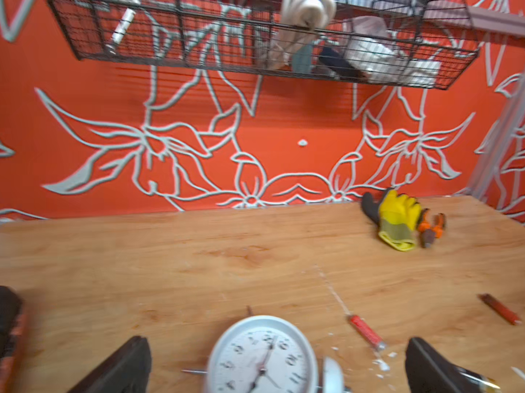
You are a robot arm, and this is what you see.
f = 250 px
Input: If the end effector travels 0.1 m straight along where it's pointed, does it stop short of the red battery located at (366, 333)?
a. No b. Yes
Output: b. Yes
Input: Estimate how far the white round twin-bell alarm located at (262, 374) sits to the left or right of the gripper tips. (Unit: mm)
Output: left by 19 mm
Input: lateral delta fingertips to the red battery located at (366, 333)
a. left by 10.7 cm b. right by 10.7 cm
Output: b. right by 10.7 cm
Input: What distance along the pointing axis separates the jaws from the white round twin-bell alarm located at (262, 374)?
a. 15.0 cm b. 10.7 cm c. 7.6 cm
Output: c. 7.6 cm
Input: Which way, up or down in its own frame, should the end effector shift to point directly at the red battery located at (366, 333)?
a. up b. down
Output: b. down
